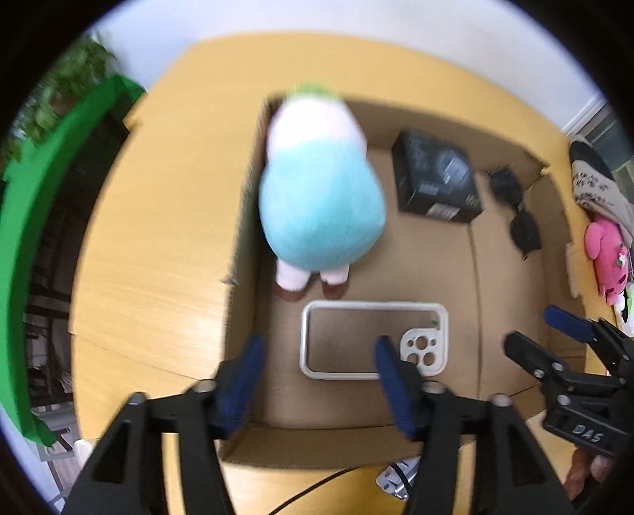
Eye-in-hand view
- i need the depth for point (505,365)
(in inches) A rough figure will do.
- 9 inches
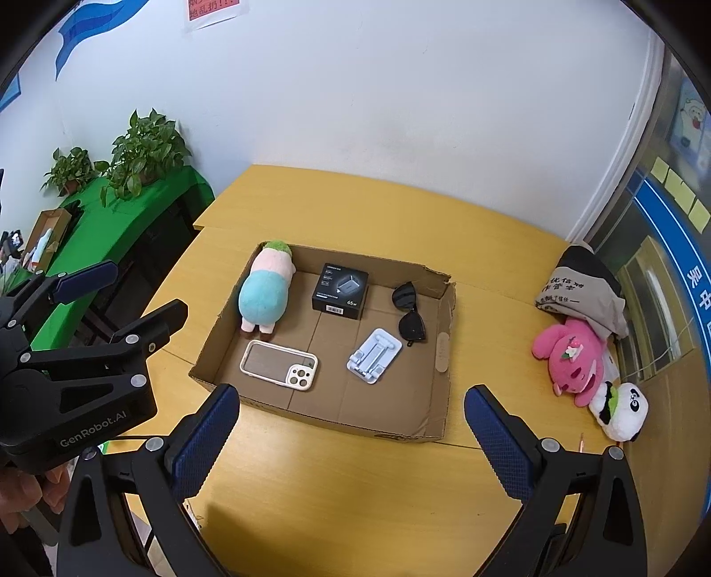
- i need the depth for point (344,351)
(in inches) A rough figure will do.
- 22 inches
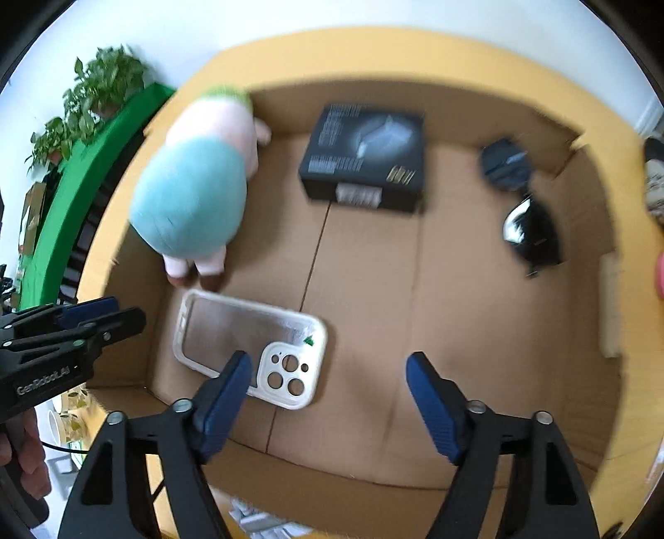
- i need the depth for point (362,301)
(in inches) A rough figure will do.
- 8 inches
